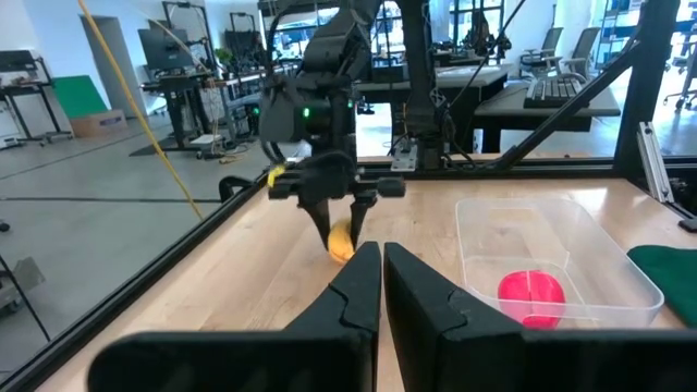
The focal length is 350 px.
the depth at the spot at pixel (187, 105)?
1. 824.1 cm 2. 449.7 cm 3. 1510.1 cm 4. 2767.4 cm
2
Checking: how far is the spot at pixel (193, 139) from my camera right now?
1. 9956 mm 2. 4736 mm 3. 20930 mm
2
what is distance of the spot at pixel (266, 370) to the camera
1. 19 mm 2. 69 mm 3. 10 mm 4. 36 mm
4
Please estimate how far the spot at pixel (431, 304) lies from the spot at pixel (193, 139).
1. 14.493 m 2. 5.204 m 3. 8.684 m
2
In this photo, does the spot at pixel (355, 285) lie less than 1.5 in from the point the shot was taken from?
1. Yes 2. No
2
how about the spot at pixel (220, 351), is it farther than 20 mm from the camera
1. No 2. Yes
2
